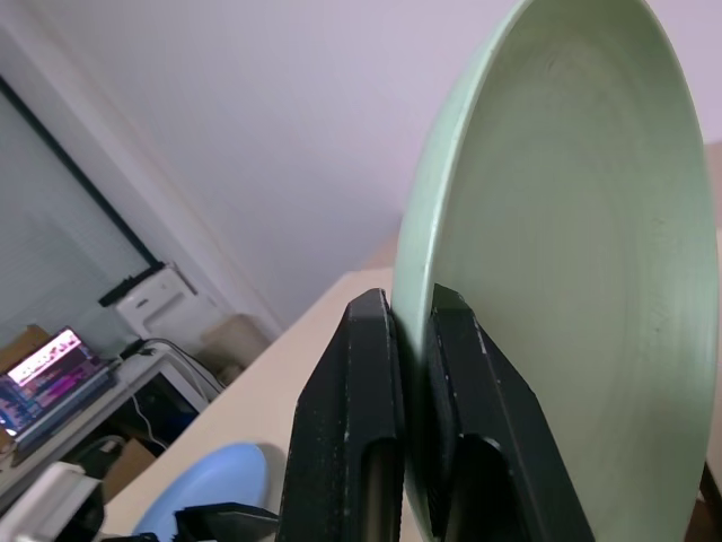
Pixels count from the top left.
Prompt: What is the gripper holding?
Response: A green plate

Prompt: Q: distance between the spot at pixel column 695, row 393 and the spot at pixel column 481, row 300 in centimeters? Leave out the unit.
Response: 12.1

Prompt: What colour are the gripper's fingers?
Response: The gripper's fingers are black.

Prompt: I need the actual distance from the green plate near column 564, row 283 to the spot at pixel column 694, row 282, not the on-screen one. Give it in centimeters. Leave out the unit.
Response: 7.5

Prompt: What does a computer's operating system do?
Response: It manages the computer's hardware and lets other programs run on it.

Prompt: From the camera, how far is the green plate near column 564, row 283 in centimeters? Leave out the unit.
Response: 15.0

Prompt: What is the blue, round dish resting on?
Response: The blue dish is resting on the light-coloured table.

